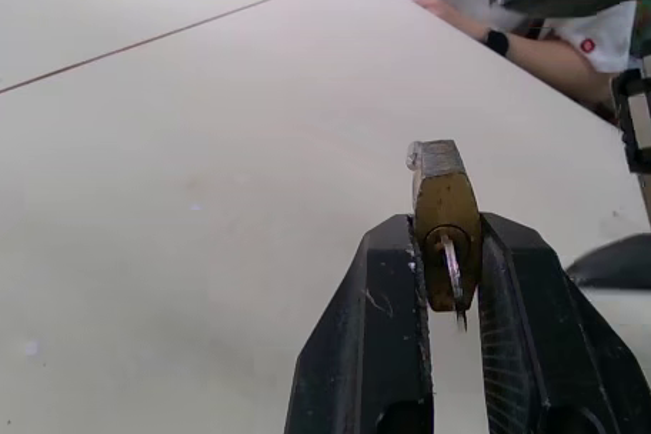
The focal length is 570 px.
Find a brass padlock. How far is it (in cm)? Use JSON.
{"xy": [446, 220], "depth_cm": 9.5}
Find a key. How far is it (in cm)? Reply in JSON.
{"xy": [454, 277], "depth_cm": 9.0}
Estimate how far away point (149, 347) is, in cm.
19.2
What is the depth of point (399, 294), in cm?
7.3
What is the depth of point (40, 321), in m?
0.180
